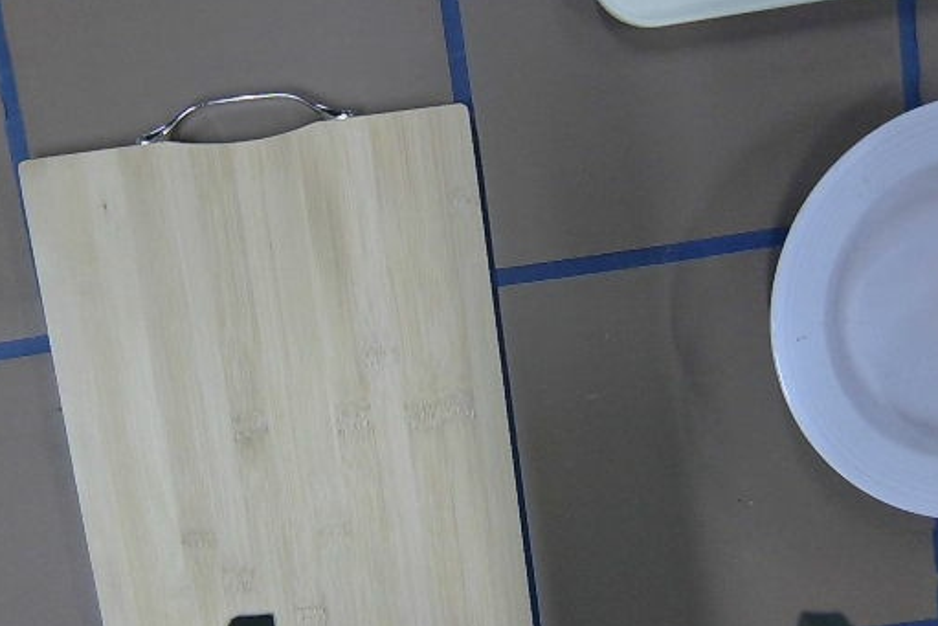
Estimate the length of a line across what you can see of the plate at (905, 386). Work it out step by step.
Real size ≈ 20.7 cm
Opposite edges: (908, 114), (908, 509)
Size in pixels = 509 − 114 = 395 px
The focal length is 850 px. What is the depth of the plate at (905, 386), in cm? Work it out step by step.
Distance = focal length × real size / size in pixels = 850 × 20.7 / 395 = 44.5 cm
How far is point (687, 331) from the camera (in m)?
0.474
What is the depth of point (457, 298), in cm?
46.8
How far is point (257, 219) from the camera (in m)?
0.463
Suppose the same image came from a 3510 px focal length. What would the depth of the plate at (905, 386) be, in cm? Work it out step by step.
Distance = focal length × real size / size in pixels = 3510 × 20.7 / 395 = 183.9 cm
